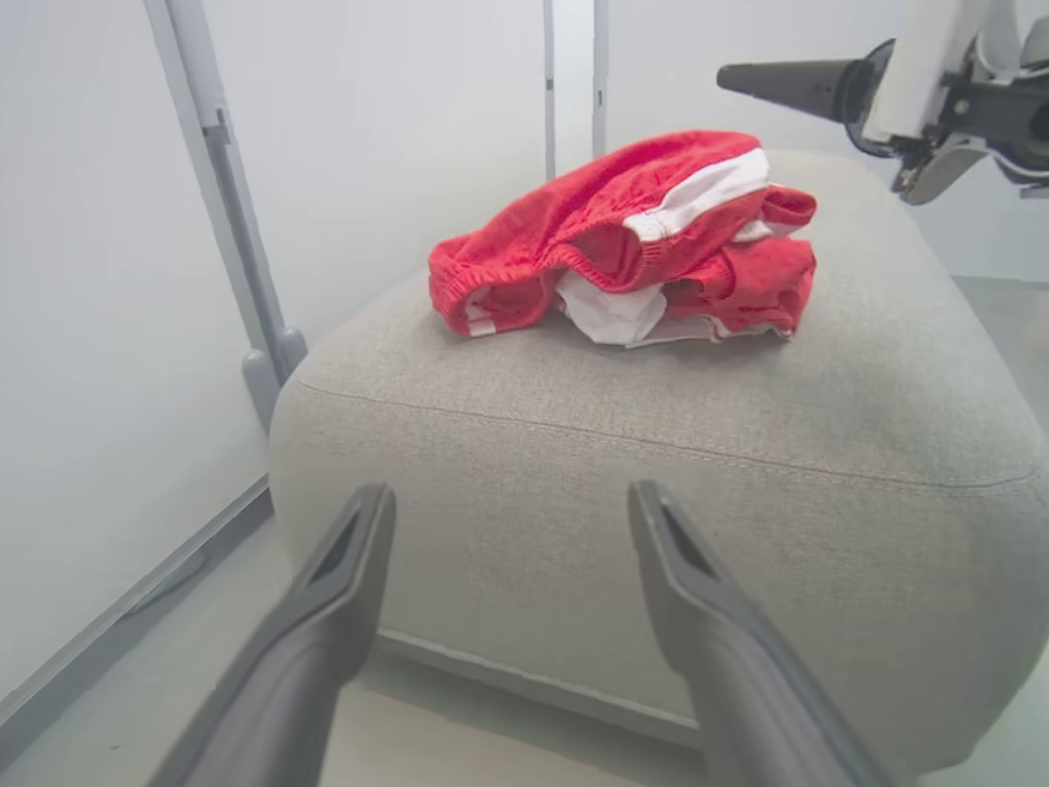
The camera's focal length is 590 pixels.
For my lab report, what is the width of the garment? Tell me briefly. The garment: about 132 mm.
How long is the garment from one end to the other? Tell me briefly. around 246 mm
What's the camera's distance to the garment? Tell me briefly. 339 mm from the camera.
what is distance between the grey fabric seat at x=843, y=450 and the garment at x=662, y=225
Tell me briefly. I'd say 164 mm.
